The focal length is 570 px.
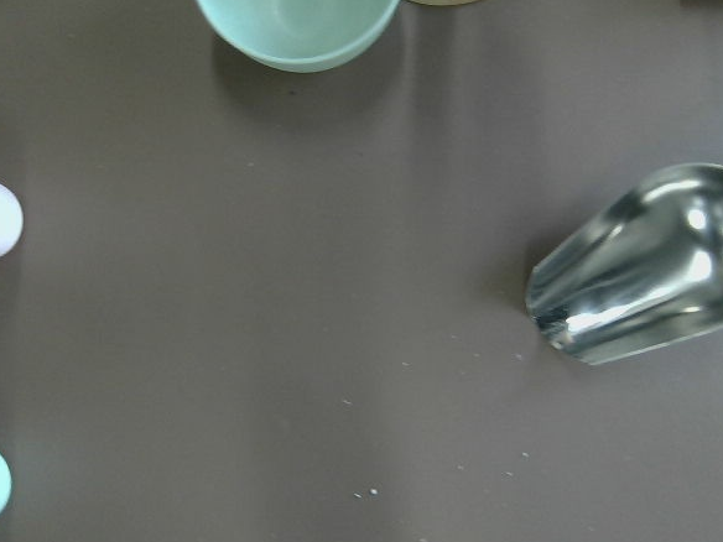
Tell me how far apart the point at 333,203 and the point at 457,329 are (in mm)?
120

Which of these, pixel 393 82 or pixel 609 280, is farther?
pixel 393 82

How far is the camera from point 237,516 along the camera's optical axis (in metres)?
0.387

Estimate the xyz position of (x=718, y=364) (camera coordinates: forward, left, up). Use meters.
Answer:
(0.367, -0.230, -0.060)

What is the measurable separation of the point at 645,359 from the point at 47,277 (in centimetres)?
41.3

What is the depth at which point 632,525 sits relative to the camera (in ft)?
1.200

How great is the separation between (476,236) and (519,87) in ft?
0.348

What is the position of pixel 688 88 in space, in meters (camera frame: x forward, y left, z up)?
(0.378, -0.217, 0.121)

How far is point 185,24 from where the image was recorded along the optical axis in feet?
1.343

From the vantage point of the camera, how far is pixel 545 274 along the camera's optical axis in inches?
14.40

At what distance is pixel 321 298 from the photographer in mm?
390

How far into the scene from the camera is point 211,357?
39.5cm

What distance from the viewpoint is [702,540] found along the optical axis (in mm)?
362

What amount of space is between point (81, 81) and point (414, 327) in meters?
0.297

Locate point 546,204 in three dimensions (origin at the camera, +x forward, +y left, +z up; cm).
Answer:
(38.2, -12.4, 4.4)

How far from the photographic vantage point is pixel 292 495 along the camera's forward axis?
0.385 m

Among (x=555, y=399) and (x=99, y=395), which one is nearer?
(x=555, y=399)

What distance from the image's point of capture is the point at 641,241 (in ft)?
1.159

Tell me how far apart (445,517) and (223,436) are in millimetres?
158

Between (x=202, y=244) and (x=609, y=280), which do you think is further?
(x=202, y=244)

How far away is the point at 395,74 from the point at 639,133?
16.8 centimetres
